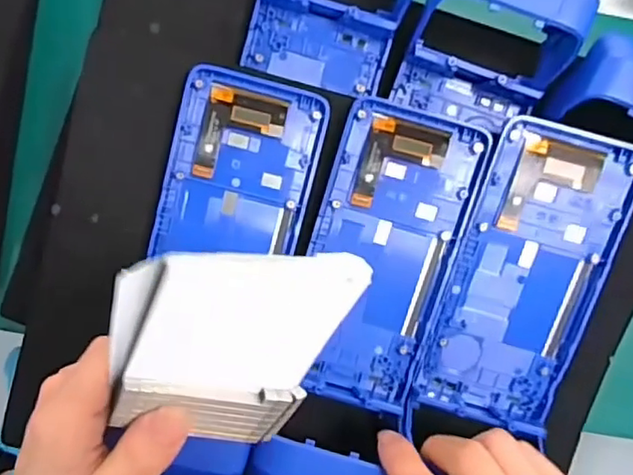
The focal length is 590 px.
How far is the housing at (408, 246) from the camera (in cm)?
33.6
